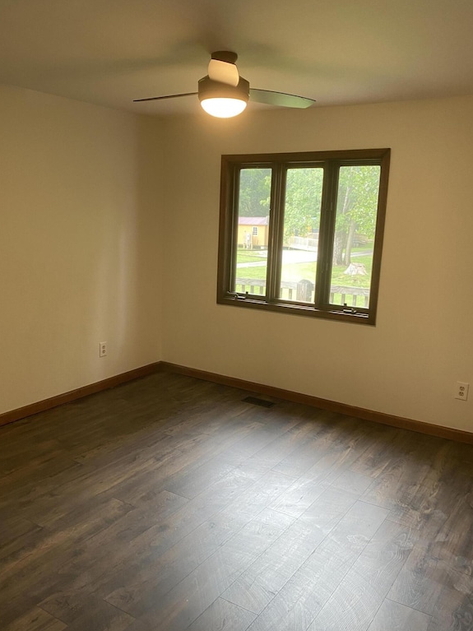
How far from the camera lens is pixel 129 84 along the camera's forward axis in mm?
3349

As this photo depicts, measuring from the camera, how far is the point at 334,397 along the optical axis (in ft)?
14.2

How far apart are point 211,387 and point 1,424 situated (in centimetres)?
178

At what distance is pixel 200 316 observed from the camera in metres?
4.94

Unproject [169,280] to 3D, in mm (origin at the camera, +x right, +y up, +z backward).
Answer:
(-643, 341, -5081)

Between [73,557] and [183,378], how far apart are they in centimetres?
273

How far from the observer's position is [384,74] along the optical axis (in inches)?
118

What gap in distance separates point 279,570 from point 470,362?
2.16 meters

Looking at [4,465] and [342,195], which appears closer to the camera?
[4,465]

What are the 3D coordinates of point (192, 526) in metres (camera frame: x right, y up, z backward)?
(-0.22, -1.04, -2.61)

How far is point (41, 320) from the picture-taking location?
3953 mm

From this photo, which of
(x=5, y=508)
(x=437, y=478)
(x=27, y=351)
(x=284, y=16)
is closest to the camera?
(x=284, y=16)

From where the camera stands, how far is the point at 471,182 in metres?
3.56

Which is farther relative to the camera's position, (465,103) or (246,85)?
(465,103)

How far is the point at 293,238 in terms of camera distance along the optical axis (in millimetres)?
4431

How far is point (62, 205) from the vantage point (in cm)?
401

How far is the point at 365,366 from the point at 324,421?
536 millimetres

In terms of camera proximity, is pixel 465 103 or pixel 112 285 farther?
pixel 112 285

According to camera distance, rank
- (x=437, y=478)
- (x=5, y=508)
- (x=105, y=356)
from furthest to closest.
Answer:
(x=105, y=356) > (x=437, y=478) > (x=5, y=508)

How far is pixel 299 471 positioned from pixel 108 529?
1225 millimetres

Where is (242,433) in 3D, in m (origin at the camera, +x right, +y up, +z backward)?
(0.04, -0.84, -3.79)

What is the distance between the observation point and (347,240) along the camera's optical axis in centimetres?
417

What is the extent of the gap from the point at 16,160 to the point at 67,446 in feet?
6.49
